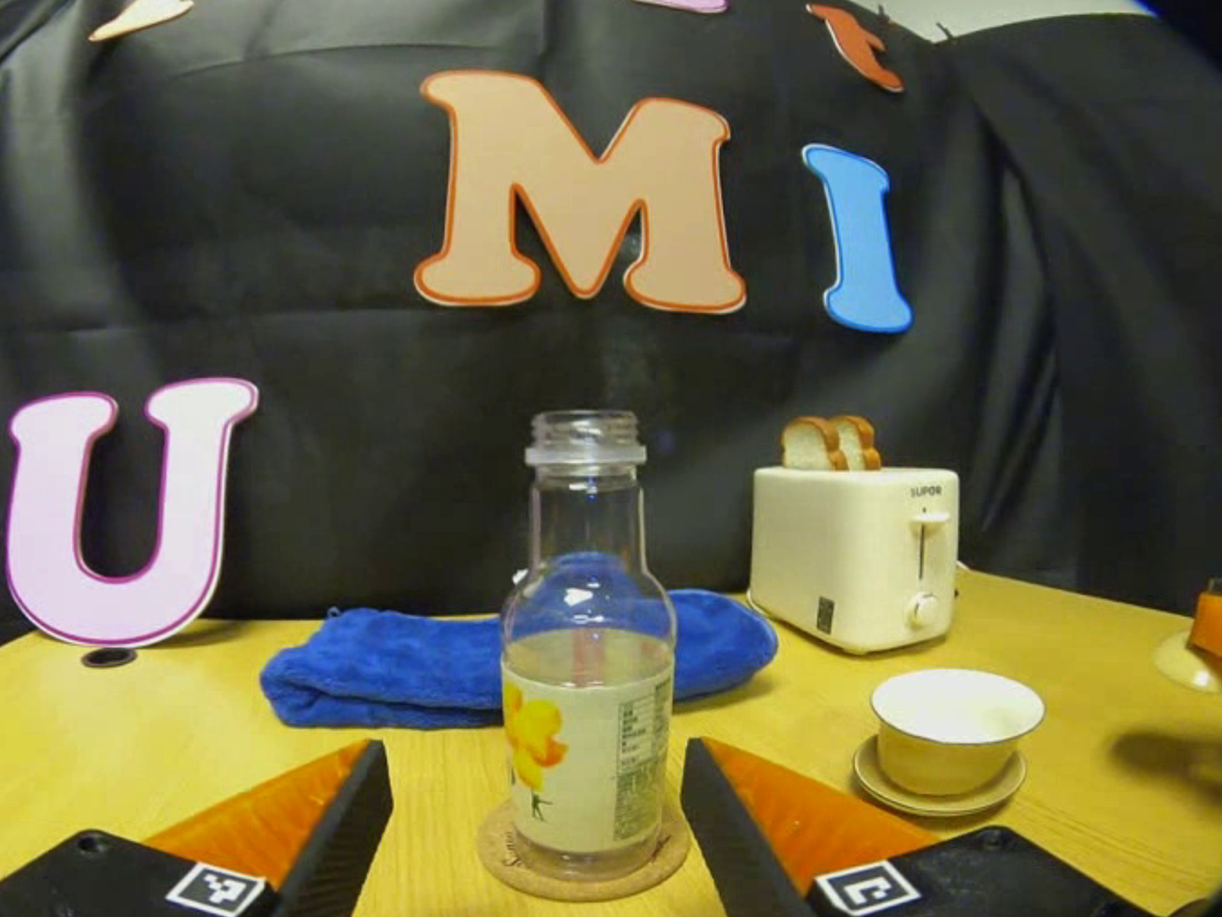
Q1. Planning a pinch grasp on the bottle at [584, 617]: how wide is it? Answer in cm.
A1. 5.3 cm.

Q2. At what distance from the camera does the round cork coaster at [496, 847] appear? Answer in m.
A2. 0.202 m.

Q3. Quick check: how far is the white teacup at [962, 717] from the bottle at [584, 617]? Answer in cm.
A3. 20.1 cm.

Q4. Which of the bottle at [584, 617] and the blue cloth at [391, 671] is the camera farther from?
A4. The blue cloth.

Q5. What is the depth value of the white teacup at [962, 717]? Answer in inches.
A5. 7.9 in.

